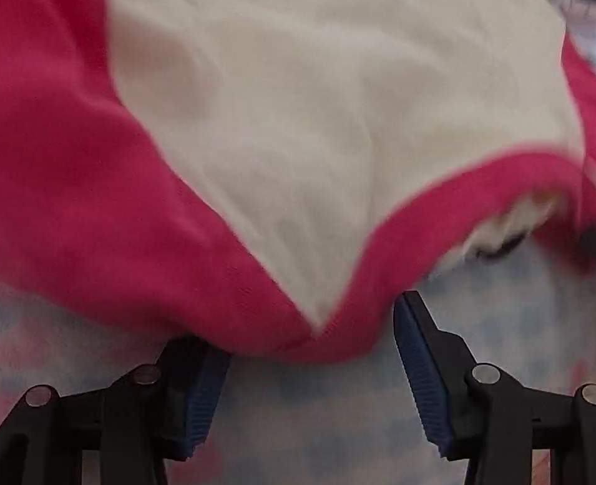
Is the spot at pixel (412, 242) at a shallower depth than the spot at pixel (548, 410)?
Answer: No
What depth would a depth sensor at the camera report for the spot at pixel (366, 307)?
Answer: 11.8 cm
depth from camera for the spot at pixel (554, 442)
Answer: 6.3 cm
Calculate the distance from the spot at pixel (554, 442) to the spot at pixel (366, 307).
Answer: 7.0 cm
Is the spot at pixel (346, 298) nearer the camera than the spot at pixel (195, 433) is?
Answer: No
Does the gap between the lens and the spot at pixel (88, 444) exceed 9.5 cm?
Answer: No
